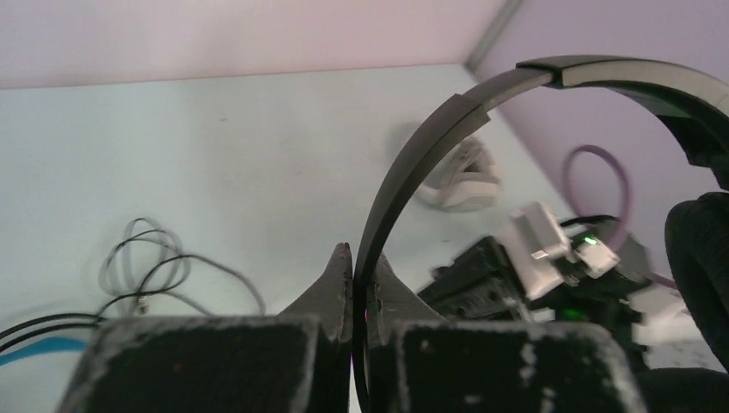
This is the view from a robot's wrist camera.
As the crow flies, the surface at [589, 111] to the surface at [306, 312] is 35.7 inches.
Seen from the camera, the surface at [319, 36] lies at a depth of 29.0 inches.
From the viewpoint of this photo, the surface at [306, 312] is 3.1 inches away.
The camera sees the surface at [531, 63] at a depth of 3.6 inches.
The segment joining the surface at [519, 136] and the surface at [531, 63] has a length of 37.6 inches.
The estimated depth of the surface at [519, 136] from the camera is 37.9 inches.
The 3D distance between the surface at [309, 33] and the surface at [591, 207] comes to 28.6 inches.
